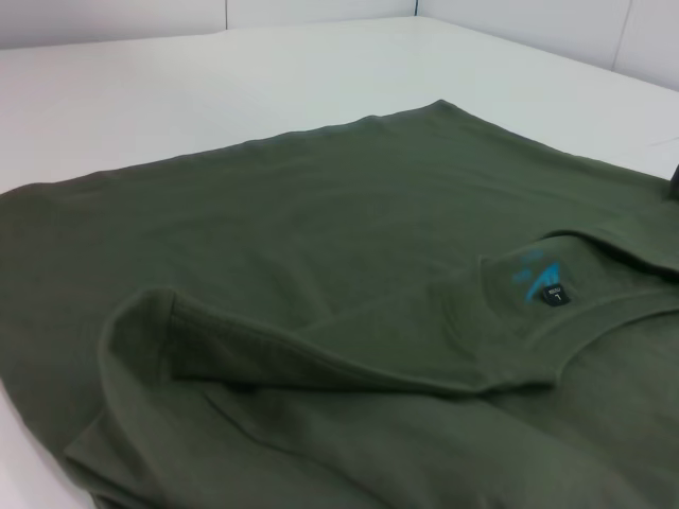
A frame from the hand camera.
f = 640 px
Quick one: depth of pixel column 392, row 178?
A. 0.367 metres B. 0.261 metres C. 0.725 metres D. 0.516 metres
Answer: D
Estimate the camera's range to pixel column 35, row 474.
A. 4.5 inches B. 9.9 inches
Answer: B
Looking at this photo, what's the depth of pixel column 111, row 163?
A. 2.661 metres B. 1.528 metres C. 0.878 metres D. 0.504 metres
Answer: D
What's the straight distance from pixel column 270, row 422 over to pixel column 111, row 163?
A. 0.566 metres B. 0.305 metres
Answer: B
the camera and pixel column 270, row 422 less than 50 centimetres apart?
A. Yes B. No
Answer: A
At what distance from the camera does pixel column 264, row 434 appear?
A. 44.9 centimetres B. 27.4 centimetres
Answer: B
